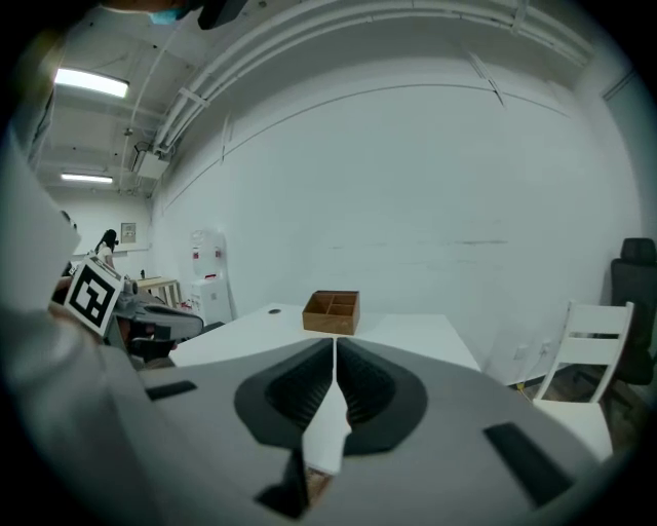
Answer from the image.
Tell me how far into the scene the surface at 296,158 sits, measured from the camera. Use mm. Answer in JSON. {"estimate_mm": 964}
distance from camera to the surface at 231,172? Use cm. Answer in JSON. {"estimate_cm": 122.1}
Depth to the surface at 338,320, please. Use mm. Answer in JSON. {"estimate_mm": 513}
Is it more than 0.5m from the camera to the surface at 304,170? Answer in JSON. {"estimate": true}
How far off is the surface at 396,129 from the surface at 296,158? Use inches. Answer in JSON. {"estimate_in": 27.0}
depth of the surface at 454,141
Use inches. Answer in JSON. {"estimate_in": 24.2}
